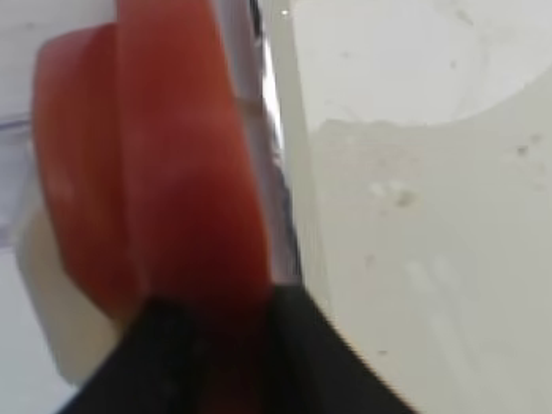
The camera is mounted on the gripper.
The z-distance from the camera to the spot at pixel <374, 105> is 19 centimeters.
The z-distance from the camera to the spot at pixel <457, 165> is 20 centimeters.
In the real scene, the spot at pixel <415, 380> and the spot at pixel <133, 124> are separated by 16 centimeters, point to point.
The range from the camera to the spot at pixel <125, 222> is 11 centimeters.
Looking through the camera, the spot at pixel <388, 359> is about 23 centimeters away.
